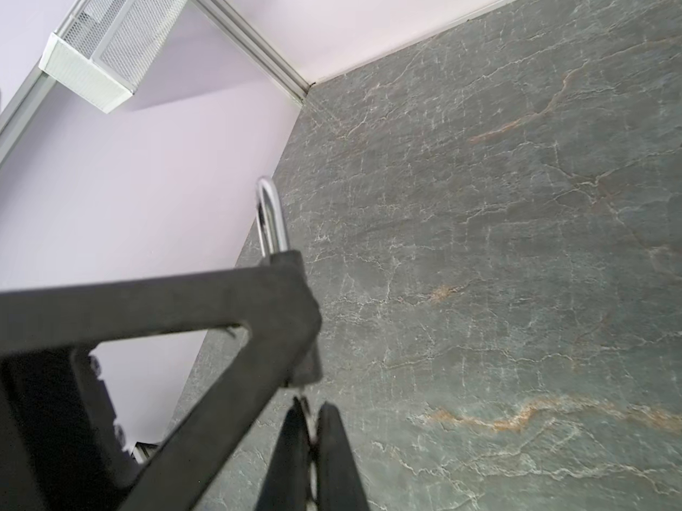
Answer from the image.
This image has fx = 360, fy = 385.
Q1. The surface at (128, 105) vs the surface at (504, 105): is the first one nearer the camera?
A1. No

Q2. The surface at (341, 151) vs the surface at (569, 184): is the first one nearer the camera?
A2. No

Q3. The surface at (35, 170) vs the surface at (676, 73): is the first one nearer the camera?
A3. No

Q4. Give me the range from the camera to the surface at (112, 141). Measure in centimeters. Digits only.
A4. 55.9

